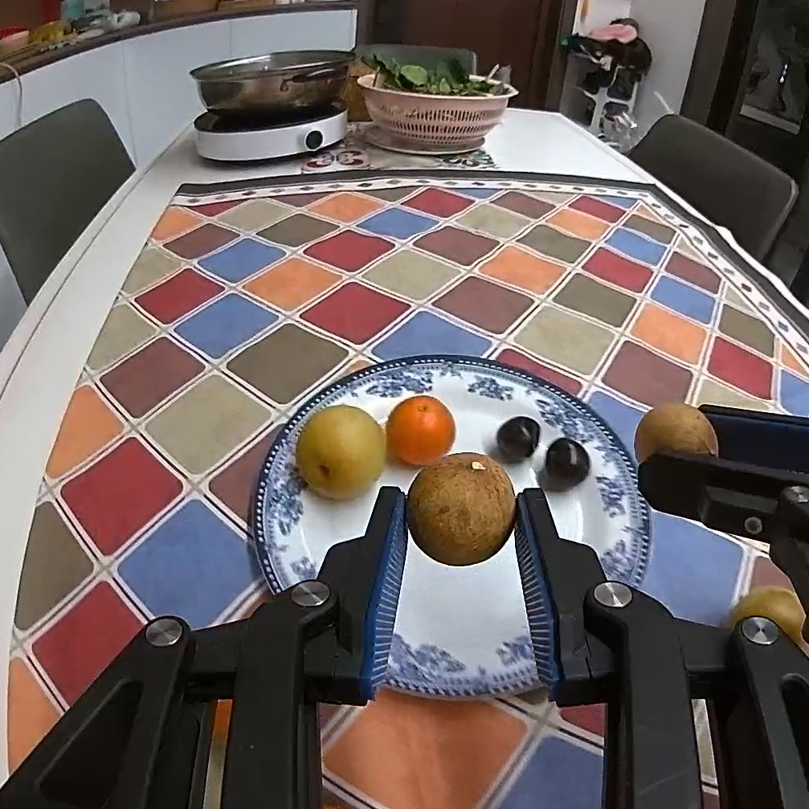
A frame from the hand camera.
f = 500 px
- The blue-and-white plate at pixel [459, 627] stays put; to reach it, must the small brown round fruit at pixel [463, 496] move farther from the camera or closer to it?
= farther
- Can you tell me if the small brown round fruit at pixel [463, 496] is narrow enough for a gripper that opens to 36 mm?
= yep
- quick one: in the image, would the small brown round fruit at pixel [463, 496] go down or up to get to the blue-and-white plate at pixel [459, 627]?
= down
